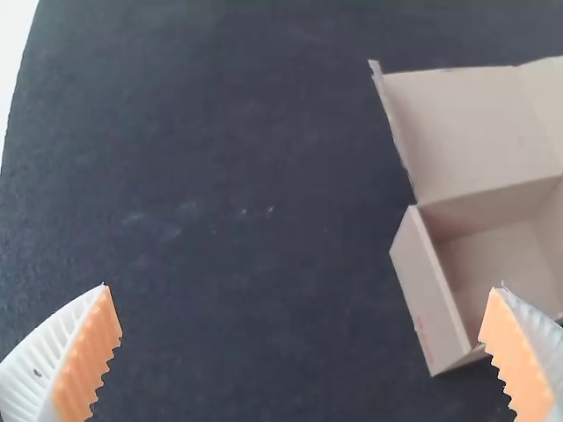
How far away from the viewer does the point at column 350, row 221 sit? Give it in inches. Format: JSON
Answer: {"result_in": 18.3}
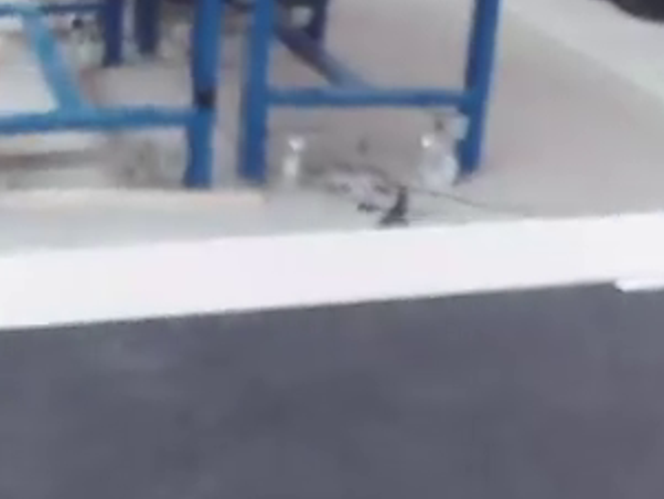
How far away from the viewer does the point at column 109, row 146 sit? Give it in inches. Format: JSON
Answer: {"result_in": 131.6}
